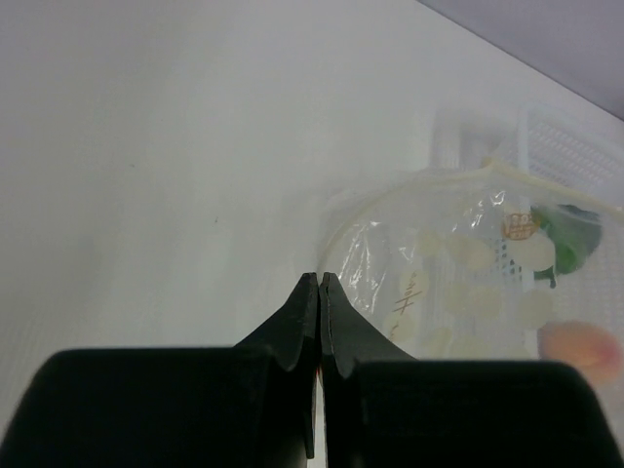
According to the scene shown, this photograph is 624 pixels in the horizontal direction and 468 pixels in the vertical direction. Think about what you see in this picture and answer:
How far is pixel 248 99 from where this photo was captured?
402mm

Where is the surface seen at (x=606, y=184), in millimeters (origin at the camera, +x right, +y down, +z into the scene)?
(412, -71, 535)

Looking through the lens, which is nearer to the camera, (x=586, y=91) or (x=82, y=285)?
(x=82, y=285)

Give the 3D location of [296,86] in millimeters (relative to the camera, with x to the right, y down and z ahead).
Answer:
(-23, -170, 434)

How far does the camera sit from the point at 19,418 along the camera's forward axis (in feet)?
0.104

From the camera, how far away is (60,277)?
289mm

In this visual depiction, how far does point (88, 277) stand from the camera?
0.974 ft

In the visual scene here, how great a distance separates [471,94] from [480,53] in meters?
0.098

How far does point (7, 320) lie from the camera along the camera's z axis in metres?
0.269

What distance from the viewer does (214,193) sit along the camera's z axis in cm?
35.8

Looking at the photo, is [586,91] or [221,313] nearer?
[221,313]

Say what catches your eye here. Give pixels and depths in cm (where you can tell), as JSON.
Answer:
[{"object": "peach", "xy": [582, 347], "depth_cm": 42.5}, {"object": "green pepper", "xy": [570, 247]}]

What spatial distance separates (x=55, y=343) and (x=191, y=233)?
0.428ft

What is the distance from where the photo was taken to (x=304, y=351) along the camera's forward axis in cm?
7.7

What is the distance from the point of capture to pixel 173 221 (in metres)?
0.335

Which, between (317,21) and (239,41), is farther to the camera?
(317,21)

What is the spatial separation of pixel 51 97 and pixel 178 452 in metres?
0.389

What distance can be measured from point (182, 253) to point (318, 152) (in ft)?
0.599
